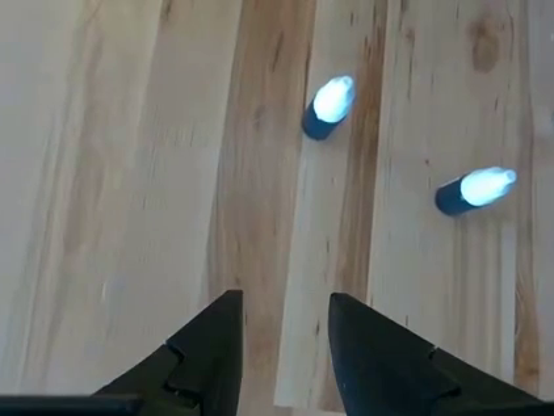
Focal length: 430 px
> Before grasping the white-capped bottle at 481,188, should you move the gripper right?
Yep
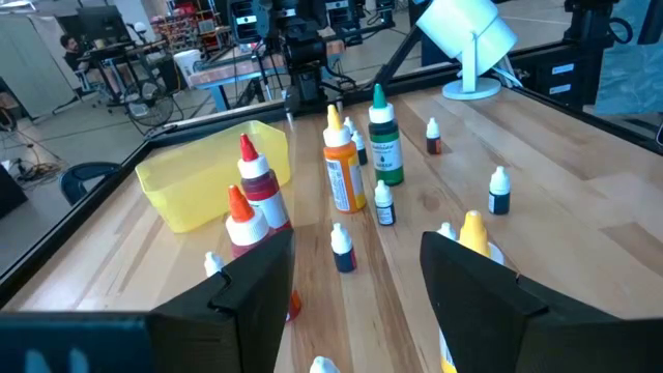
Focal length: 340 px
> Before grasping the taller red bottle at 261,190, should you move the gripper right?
Nope
